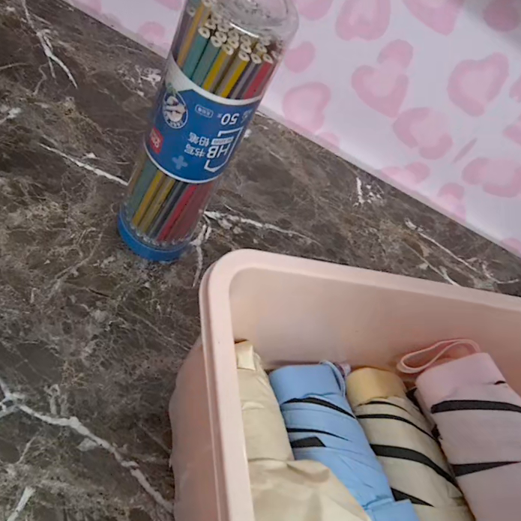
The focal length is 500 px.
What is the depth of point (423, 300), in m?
0.324
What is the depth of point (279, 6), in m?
0.294
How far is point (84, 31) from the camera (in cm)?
55.1
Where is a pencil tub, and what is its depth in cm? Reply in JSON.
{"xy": [241, 18], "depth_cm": 27.9}
